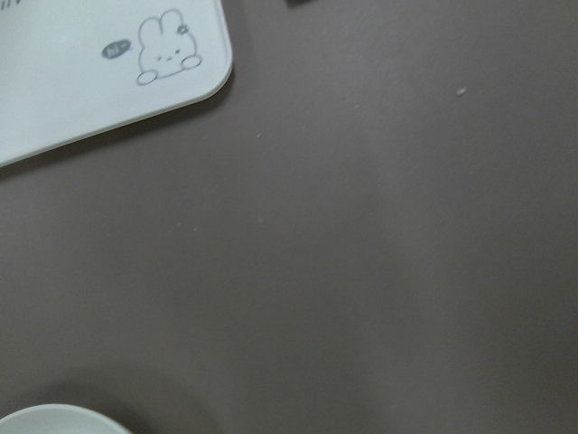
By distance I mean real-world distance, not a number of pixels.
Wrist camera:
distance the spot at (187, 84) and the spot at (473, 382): Around 30 cm, point to point.
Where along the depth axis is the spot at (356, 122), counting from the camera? It's about 31 cm away.
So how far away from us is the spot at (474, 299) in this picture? 28 cm or so.
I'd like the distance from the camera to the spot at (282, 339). 29 cm, roughly.
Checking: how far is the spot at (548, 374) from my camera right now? 26 cm from the camera.
